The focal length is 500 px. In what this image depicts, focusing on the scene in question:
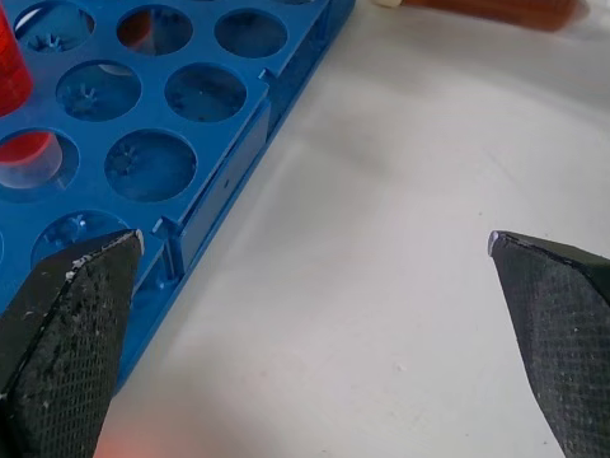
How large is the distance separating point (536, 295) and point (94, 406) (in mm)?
74

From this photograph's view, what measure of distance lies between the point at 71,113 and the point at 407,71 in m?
0.16

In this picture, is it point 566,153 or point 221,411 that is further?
point 566,153

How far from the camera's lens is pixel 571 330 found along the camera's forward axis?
0.08 m

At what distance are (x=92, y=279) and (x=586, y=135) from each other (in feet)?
0.81

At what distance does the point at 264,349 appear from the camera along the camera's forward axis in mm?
176

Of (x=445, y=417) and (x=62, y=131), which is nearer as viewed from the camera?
(x=62, y=131)

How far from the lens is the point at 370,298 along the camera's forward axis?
0.19 meters

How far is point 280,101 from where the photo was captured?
8.85 inches

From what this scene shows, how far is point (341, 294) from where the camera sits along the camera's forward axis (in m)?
0.19

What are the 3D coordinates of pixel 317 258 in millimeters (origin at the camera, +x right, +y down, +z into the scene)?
(4, 12, 195)

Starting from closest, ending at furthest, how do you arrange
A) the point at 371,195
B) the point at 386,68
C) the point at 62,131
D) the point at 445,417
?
the point at 62,131, the point at 445,417, the point at 371,195, the point at 386,68

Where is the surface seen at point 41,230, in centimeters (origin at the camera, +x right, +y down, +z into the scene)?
(-7.5, 0.1, 13.7)

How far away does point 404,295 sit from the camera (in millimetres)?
193

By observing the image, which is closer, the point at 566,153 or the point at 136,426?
the point at 136,426

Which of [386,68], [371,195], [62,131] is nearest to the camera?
[62,131]

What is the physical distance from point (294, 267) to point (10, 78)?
0.12m

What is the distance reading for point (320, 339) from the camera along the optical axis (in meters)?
0.18

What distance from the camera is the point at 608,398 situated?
0.233 feet

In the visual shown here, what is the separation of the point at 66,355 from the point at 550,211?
0.687ft

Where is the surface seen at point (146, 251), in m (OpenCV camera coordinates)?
(-0.045, 0.006, 0.140)

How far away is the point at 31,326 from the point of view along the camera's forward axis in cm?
6.1

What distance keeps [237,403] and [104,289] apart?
0.326ft
